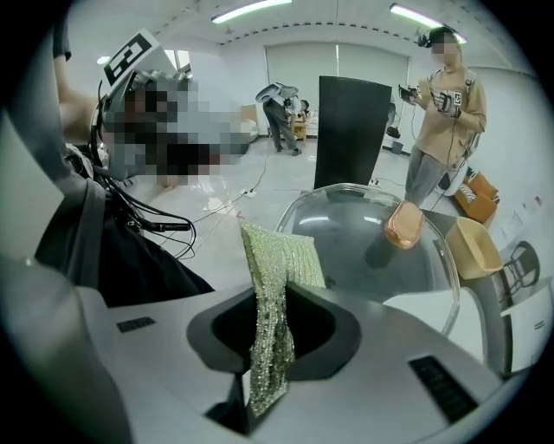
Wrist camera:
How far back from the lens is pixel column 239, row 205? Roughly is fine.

Approx. 1453 millimeters

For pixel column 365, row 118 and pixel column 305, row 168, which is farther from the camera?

Pixel column 305, row 168

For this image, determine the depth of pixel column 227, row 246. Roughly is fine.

Approx. 1089 millimeters

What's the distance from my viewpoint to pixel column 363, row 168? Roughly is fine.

Approx. 667 millimeters

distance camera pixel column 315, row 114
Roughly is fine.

Approx. 2966 millimeters

